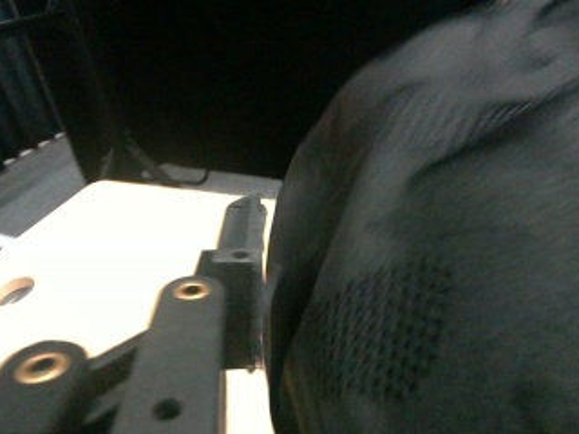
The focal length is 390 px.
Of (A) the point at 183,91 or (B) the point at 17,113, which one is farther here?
(B) the point at 17,113

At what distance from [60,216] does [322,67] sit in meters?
0.767

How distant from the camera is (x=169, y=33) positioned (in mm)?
1176

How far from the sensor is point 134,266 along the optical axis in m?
0.463

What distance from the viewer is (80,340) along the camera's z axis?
0.373m

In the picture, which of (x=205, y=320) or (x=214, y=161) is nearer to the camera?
(x=205, y=320)

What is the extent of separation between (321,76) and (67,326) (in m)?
0.903

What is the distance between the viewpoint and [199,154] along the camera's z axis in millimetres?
1434

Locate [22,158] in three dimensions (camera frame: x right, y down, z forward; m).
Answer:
(-1.578, -0.348, 2.207)

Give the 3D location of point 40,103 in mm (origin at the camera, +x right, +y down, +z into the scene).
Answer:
(-1417, -645, 2133)

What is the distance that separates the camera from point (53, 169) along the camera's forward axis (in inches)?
82.21

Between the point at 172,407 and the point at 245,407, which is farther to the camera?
the point at 245,407

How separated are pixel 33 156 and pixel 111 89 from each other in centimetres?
130.9

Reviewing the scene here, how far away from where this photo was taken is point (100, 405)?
63 mm

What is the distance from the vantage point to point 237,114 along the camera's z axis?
126.2 centimetres

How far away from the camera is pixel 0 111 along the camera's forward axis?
76.51 inches

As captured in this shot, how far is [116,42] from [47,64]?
0.232m
